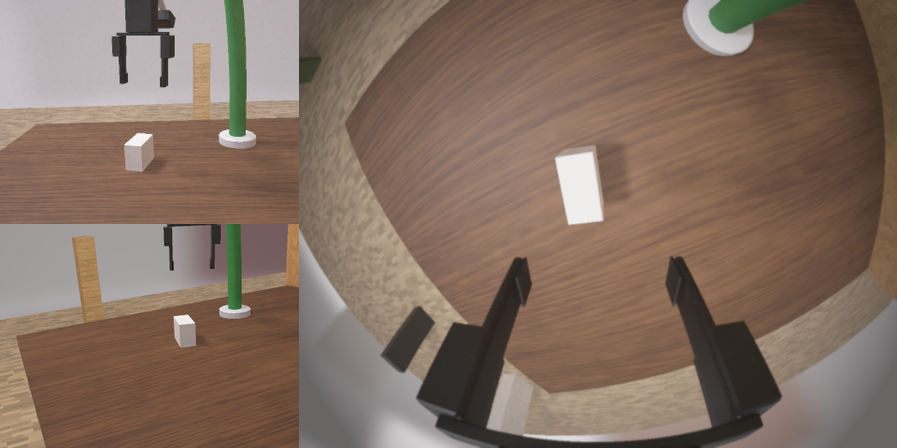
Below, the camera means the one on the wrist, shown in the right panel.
Distance of the block @ 581,184 from the lens? Give it in centimeters.

23.7 centimetres.

Can you tell how far the surface at 719,188 is from the camera? Give it in centimeters.

29.1 centimetres.

The surface at 799,281: less than 80 centimetres from camera?

Yes.

Which of the surface at 657,192 and the surface at 585,267 is the camera farther from?

The surface at 585,267.

